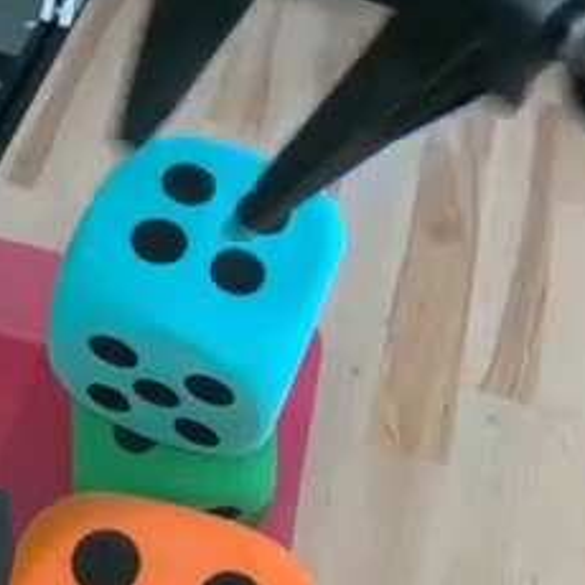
Would a 3 cm gap between the fingers be wide enough for the teal die at (x=192, y=293)?
[A] Yes [B] No
Answer:
B
In the wrist camera's frame, what's the left/right, up/down and forward/back translation from the green die at (x=130, y=466) to the teal die at (x=192, y=293)?
[A] left: 2.7 cm; up: 5.6 cm; back: 5.9 cm [B] left: 2.7 cm; down: 5.6 cm; back: 5.9 cm [C] right: 2.7 cm; down: 5.6 cm; back: 5.9 cm [D] right: 2.7 cm; up: 5.6 cm; back: 5.9 cm
Answer:
D
